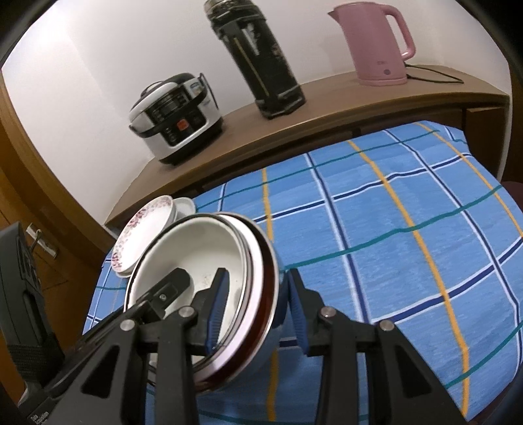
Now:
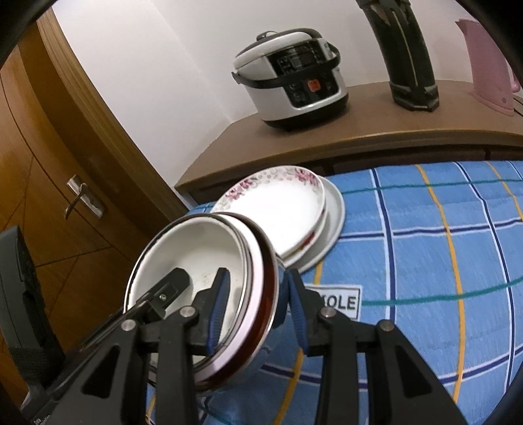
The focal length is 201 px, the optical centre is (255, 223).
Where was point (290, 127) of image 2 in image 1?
[174, 161]
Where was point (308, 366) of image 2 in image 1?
hidden
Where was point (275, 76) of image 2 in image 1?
[152, 125]
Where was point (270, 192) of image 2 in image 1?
[155, 217]
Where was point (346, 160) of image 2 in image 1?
[211, 179]
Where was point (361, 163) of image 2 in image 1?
[223, 179]
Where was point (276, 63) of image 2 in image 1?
[151, 115]
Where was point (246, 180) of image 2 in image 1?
[139, 212]
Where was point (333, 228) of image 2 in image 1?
hidden
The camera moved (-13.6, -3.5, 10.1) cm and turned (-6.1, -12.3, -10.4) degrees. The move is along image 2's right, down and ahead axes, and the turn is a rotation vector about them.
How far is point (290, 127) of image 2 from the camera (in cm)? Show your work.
Match in image 1: (174, 161)
Lens distortion: too large to triangulate
Depth by eye ≈ 37.2 cm
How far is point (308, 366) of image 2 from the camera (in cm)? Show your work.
Match in image 1: hidden, so can't triangulate
Depth by eye ≈ 14.0 cm
